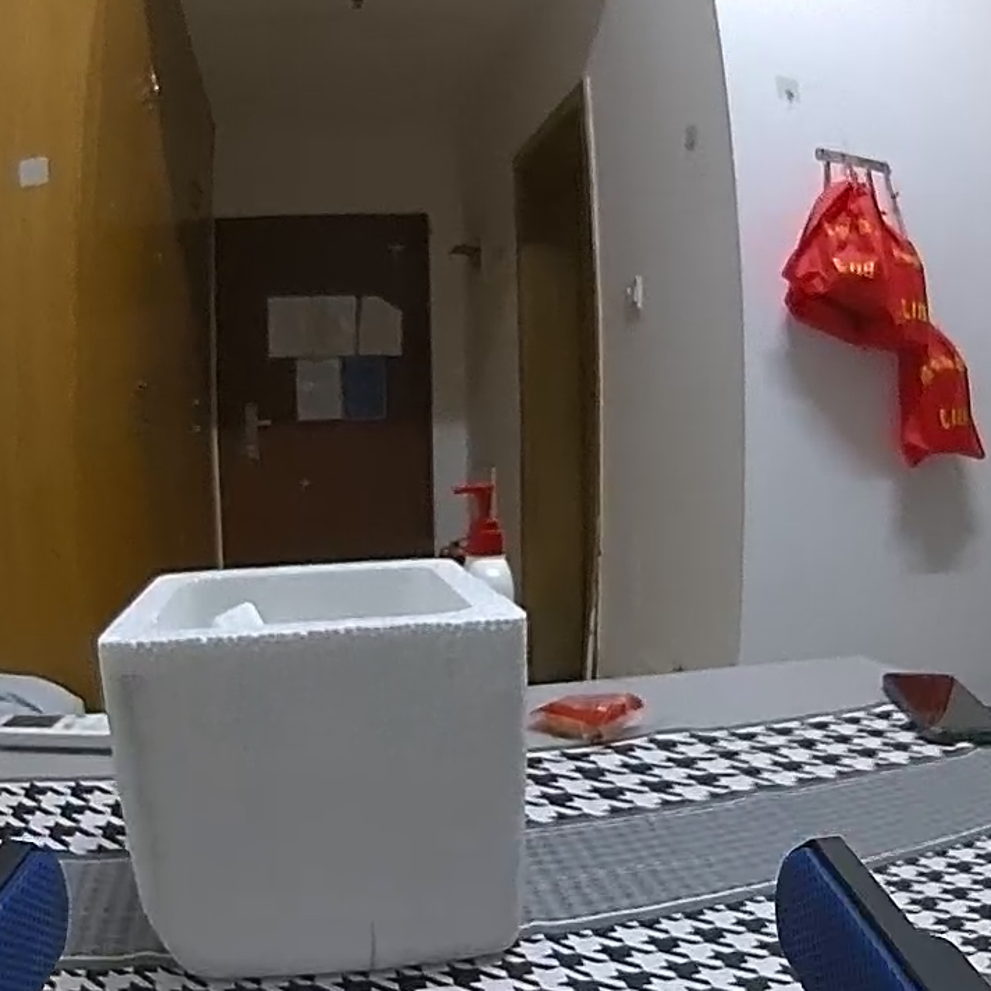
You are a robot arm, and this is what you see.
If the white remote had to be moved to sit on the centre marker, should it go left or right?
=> right
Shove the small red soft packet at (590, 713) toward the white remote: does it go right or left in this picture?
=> left
